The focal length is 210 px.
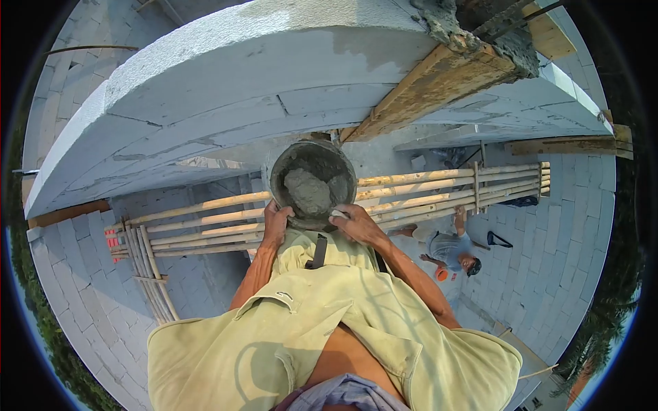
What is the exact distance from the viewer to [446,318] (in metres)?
0.34

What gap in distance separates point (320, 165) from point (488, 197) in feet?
5.60

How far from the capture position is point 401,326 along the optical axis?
228 millimetres

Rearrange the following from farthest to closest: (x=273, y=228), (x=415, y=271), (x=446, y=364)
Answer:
(x=273, y=228) → (x=415, y=271) → (x=446, y=364)

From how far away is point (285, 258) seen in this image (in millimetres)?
482

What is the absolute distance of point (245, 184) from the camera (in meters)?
3.36

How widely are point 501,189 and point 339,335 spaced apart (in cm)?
210.7

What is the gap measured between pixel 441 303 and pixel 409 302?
0.15m

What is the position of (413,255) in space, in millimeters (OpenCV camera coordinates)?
(1185, 733, 2779)

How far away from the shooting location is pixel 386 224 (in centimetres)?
149.3

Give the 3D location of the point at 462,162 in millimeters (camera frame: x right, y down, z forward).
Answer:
(2136, -682, 2890)

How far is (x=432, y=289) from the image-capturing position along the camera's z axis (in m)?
0.40

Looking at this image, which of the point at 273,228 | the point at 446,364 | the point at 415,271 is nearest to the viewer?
the point at 446,364

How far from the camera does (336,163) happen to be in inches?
25.02

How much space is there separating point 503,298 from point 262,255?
3528 millimetres

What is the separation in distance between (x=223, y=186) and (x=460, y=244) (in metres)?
3.48

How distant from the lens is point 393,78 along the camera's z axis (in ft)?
1.16

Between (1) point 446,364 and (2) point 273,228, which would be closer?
(1) point 446,364

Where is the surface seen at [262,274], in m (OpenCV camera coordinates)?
(-0.160, 0.167, 0.462)

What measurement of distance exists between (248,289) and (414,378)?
38.0 cm

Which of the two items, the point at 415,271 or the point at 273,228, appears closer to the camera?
the point at 415,271

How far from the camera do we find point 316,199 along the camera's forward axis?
557 mm
